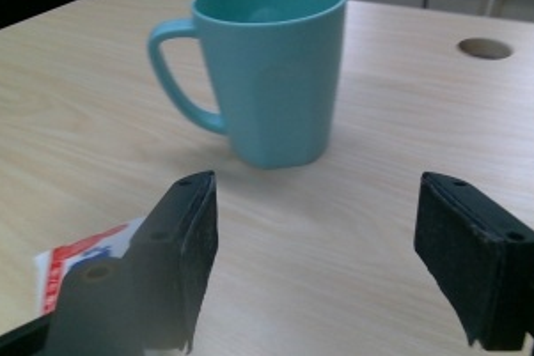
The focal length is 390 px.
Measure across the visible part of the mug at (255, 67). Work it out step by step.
Real size ≈ 11.1 cm
Endpoints: (150, 53), (338, 78)
Apparent size = √((338 − 150)² + (78 − 53)²) = 190 px
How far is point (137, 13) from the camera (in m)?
0.504
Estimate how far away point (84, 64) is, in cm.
39.8
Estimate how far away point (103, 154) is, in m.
0.280
